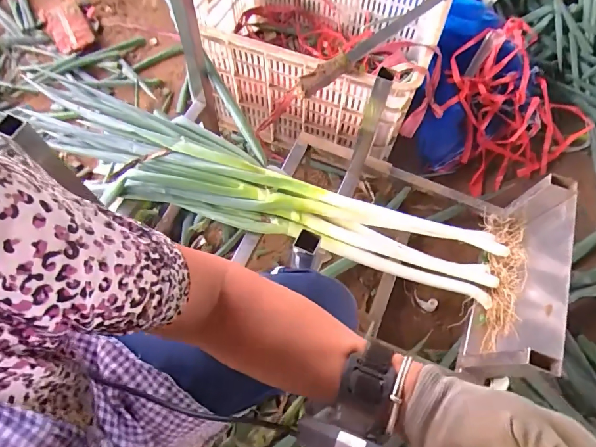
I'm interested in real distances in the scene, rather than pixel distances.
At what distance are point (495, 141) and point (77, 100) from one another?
0.990 m

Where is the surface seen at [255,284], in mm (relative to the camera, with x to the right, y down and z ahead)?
(-36, 51, 318)

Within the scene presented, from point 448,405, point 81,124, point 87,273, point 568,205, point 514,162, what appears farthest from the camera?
point 514,162

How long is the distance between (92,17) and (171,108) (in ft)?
1.415

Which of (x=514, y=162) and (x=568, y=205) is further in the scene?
(x=514, y=162)

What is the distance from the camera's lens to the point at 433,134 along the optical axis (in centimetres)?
101.5

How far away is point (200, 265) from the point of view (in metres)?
0.310

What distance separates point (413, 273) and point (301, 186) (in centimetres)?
24.2

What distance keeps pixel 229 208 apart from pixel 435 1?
60.1 centimetres

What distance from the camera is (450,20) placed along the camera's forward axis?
3.105ft

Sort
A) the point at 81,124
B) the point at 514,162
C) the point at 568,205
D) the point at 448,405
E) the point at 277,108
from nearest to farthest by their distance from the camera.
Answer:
1. the point at 448,405
2. the point at 568,205
3. the point at 81,124
4. the point at 277,108
5. the point at 514,162

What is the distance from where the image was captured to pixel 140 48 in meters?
1.147

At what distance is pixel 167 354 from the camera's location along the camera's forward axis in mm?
358

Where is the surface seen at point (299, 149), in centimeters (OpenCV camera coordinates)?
(0.3, -15.4, 78.1)

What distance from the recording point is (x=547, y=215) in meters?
0.605

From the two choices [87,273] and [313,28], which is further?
[313,28]

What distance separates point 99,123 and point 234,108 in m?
0.251

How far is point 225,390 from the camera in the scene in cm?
34.6

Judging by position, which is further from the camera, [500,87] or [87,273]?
[500,87]

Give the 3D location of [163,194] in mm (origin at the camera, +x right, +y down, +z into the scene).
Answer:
(-235, -51, 654)

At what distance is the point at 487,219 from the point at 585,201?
54.8cm

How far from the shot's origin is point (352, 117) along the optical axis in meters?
0.799

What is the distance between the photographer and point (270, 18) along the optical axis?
3.423ft
